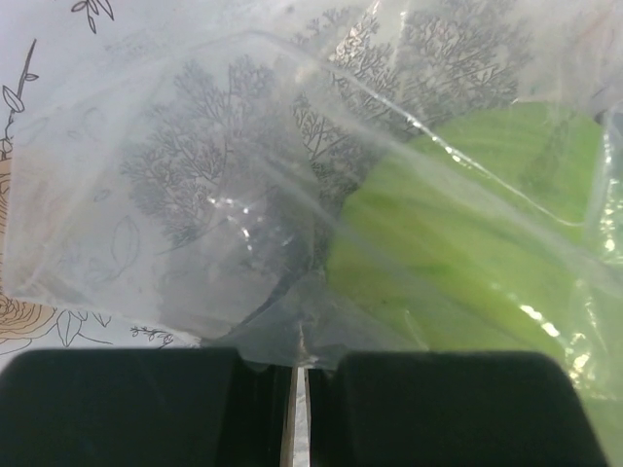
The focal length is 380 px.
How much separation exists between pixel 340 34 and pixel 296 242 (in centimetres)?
7.0

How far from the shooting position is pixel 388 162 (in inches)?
5.14

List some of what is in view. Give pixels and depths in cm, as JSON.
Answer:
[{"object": "cabbage", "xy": [458, 223], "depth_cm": 14.7}]

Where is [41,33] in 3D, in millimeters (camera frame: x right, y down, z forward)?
(-61, -48, 88)

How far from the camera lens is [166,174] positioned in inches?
4.51

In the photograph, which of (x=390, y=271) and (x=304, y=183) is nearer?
(x=304, y=183)

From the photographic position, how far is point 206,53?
0.323ft

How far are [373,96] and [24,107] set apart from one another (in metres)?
0.095

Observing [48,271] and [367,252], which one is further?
[367,252]

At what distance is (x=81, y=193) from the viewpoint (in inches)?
4.40

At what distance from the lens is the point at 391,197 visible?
0.138 m

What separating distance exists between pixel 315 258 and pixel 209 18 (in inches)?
3.45

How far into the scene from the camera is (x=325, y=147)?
12.2cm

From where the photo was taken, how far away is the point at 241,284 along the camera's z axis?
0.481 ft

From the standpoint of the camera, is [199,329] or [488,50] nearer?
[488,50]

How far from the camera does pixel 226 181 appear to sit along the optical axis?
0.120 meters

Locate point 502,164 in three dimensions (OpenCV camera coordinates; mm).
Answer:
(73, -27, 140)
